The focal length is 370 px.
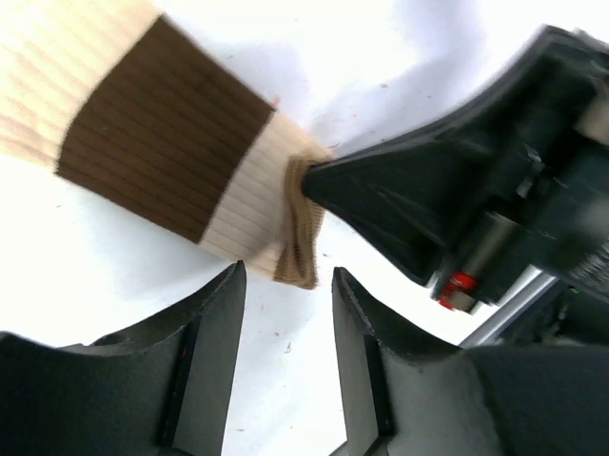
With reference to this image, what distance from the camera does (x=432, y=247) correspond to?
0.528ft

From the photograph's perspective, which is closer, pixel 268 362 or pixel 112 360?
pixel 112 360

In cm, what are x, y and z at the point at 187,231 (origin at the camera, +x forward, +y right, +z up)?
(17.8, -5.5, 0.0)

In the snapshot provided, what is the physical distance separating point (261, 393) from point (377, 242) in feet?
0.411

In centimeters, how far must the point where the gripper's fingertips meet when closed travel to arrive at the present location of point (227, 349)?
4.1

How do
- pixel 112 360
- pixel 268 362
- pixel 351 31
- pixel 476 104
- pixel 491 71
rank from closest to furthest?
pixel 112 360 < pixel 476 104 < pixel 351 31 < pixel 268 362 < pixel 491 71

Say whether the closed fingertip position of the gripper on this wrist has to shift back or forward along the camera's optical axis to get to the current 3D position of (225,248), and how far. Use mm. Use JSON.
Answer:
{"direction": "forward", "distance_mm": 40}

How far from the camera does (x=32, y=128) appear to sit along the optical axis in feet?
0.466

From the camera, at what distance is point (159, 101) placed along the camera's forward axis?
0.521 ft

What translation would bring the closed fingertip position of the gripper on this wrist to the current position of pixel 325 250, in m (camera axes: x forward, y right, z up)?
(0.079, 0.020, 0.006)

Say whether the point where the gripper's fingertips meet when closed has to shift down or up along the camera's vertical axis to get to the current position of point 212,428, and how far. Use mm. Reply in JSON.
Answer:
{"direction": "down", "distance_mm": 37}

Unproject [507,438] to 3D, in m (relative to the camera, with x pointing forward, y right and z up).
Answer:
(0.030, 0.017, -0.017)

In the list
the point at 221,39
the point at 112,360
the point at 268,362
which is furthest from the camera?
the point at 268,362

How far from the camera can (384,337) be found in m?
0.079

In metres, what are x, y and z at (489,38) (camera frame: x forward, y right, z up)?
(0.256, 0.130, 0.134)

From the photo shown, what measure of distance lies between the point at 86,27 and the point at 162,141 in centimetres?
5.0

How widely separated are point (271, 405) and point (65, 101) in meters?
0.200

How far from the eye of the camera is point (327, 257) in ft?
0.755

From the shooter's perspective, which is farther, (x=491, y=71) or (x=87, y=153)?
(x=491, y=71)

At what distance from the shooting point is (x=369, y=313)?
0.096m

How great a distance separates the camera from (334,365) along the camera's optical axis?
0.255 meters

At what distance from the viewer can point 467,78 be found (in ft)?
0.835

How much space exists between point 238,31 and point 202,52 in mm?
21

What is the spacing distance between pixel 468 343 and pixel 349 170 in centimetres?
24.7

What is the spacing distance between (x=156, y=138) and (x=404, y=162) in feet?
0.350

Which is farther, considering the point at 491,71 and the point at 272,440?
the point at 491,71

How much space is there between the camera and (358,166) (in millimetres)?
165
